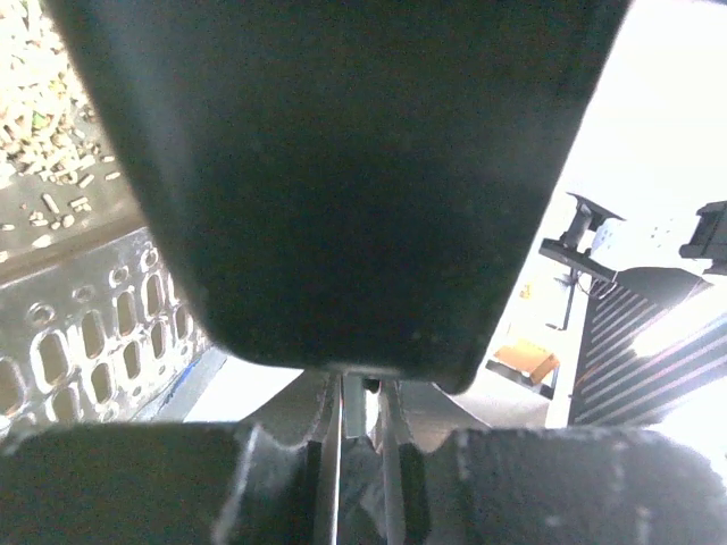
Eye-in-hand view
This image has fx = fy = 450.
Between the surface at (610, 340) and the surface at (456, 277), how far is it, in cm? 460.7
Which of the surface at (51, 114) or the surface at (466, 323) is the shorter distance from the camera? surface at (466, 323)
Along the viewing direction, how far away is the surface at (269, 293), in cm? 6.6
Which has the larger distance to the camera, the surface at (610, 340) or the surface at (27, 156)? surface at (610, 340)
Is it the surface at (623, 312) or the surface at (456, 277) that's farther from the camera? surface at (623, 312)
